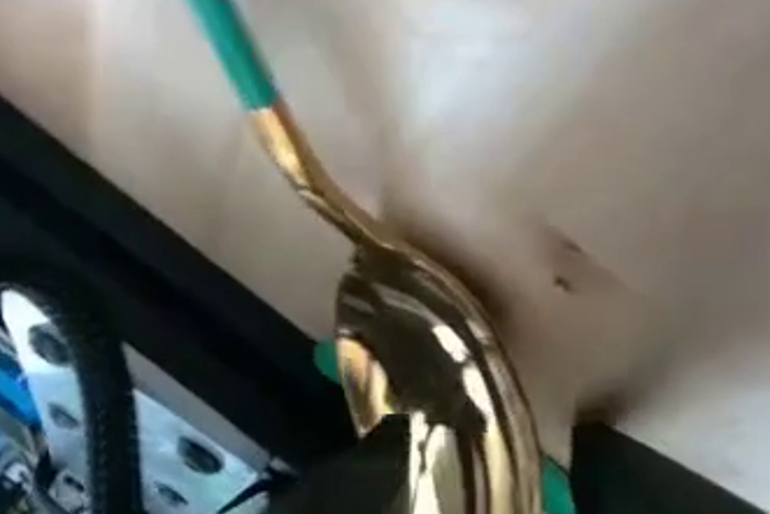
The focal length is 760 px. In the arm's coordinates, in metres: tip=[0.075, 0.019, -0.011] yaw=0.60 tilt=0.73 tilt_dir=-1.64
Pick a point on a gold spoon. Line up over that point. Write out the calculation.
Gold spoon: at (433, 417)
Spot straight below the gripper: (495, 450)
Gap right in the picture ≈ -0.008 m
Gap up in the picture ≈ 0.010 m
Picture right, in the arm's axes = (cos(yaw), sin(yaw)) = (cos(0.60), sin(0.60)) = (0.825, 0.565)
Picture up, in the arm's axes = (-sin(yaw), cos(yaw)) = (-0.565, 0.825)
Move = gap right · picture right + gap up · picture up = -0.008 · (0.825, 0.565) + 0.010 · (-0.565, 0.825) = (-0.012, 0.004) m
New position = tip + move = (0.075, 0.019) + (-0.012, 0.004) = (0.063, 0.023) m
Distance to move = √((-0.012)² + 0.004²) = 0.013 m
Lined up to begin with (within 0.02 m)? 0.013 < 0.02, so yes
